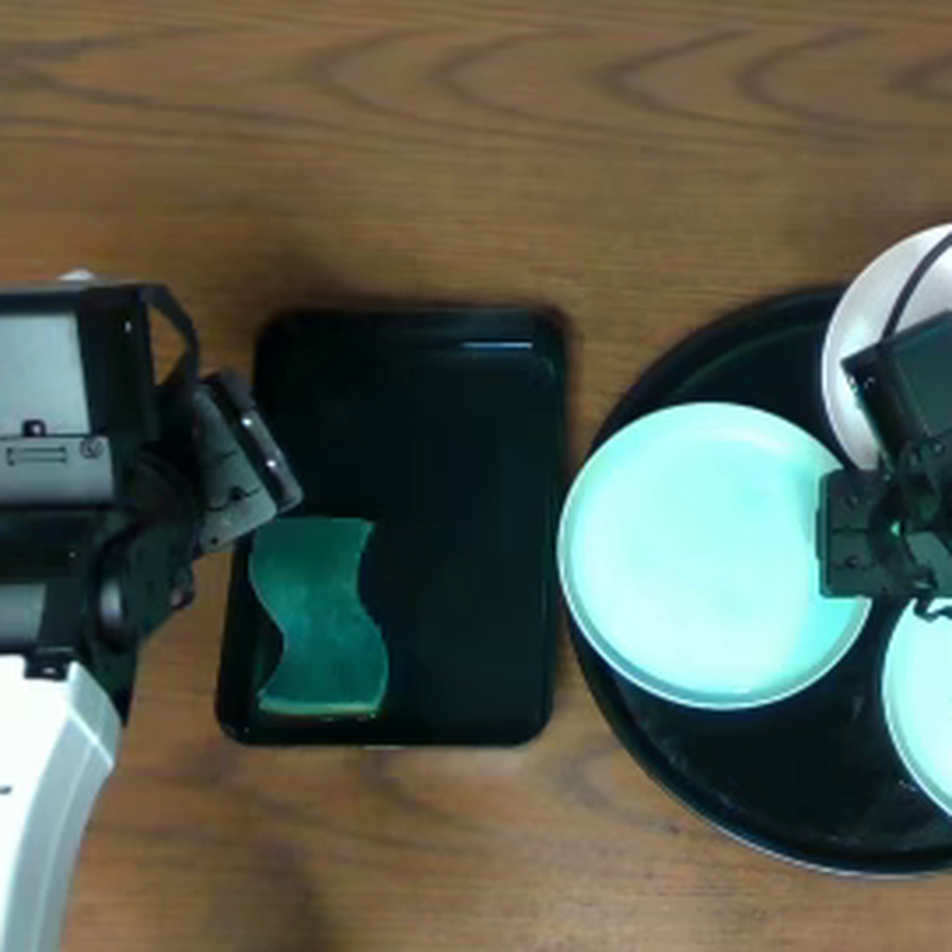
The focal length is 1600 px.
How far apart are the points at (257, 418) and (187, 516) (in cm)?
7.2
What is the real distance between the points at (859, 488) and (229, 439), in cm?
32.5
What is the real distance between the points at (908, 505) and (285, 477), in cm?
29.9
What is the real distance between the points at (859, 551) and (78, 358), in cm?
42.1
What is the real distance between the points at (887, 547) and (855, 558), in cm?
2.5
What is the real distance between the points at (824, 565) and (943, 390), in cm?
14.9
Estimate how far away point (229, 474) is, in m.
0.68
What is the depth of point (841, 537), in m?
0.82
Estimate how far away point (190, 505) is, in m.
0.65
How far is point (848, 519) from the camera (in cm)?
82.5
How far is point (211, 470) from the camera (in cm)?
67.9
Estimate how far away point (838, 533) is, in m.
0.82
